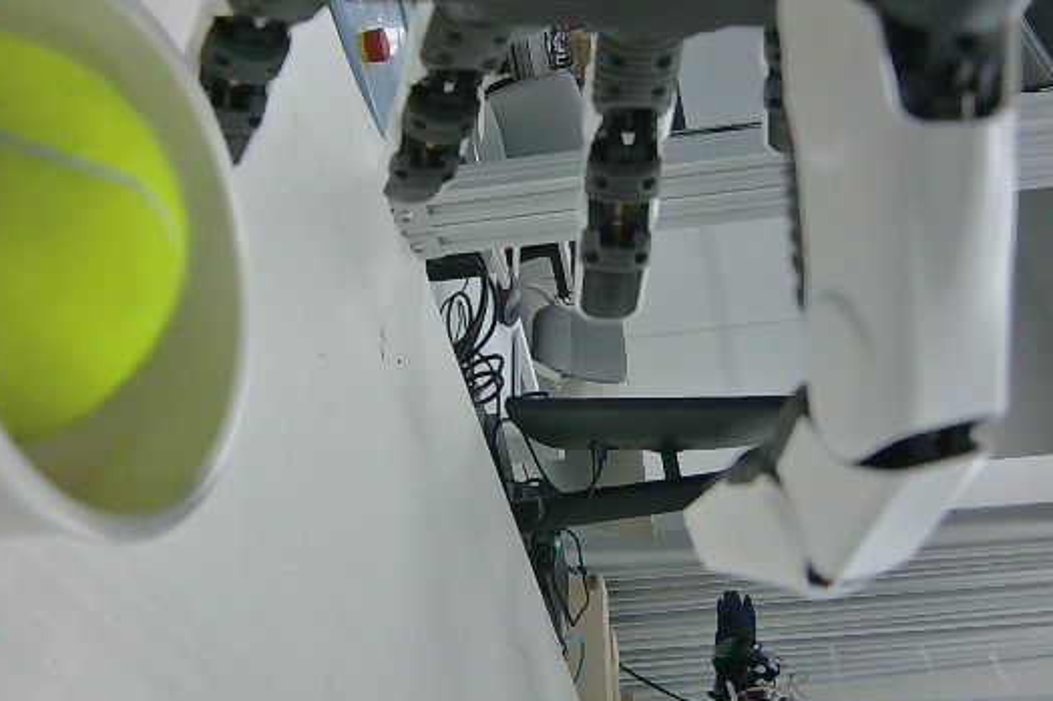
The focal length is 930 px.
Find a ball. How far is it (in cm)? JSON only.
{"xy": [61, 217], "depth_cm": 15.7}
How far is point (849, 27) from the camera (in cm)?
7.6
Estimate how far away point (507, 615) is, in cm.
94.1
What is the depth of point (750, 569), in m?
0.11
